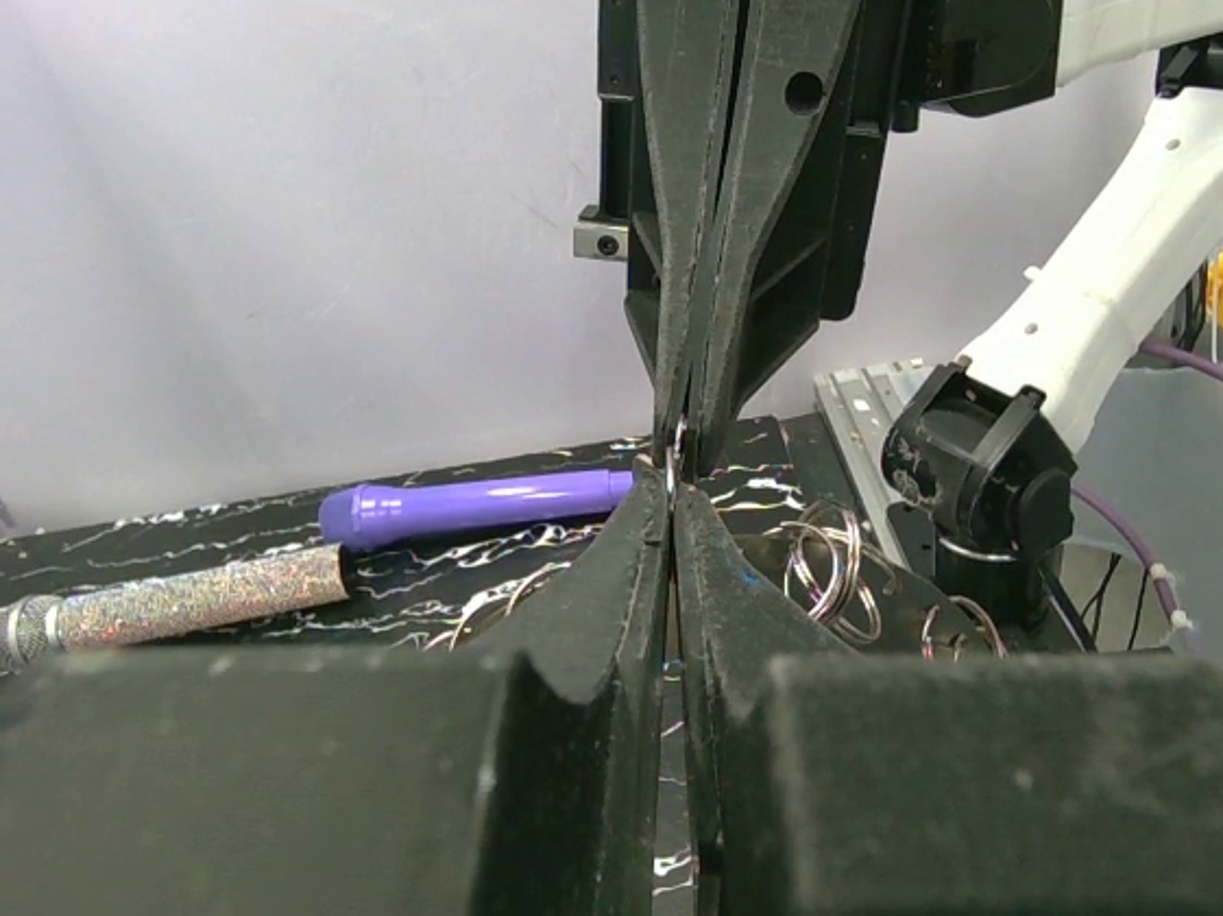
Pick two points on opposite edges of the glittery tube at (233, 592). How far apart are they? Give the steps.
Physical size ≈ 18.9 cm
Edge pixels: (52, 629), (341, 571)
Size in pixels = √((341 − 52)² + (629 − 571)²) = 295 px
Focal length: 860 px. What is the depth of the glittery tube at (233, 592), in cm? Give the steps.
Distance from the camera = focal length × physical size / size in pixels = 860 × 18.9 / 295 = 55.1 cm
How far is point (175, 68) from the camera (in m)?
0.572
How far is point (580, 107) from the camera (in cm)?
60.3
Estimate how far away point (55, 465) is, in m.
0.740
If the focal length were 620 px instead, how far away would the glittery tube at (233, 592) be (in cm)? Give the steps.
Distance from the camera = focal length × physical size / size in pixels = 620 × 18.9 / 295 = 39.7 cm
